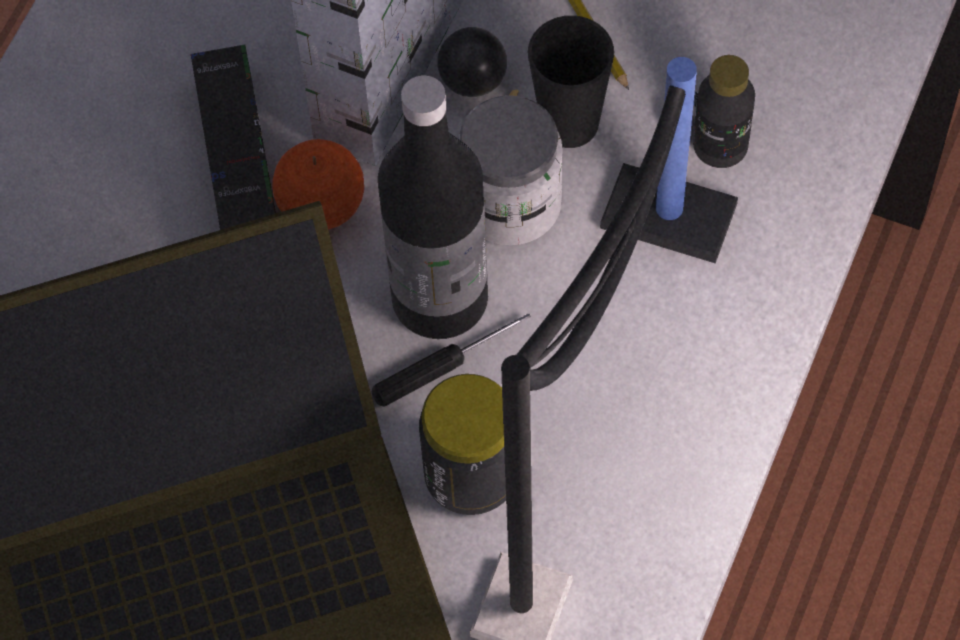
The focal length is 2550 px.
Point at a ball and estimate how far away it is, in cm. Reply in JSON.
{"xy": [472, 62], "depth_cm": 203.5}
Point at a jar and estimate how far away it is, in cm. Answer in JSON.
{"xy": [516, 167], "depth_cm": 193.0}
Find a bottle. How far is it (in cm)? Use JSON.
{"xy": [724, 113], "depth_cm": 197.5}
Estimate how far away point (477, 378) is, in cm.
184.7
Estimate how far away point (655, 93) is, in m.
2.08
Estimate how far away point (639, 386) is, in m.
1.96
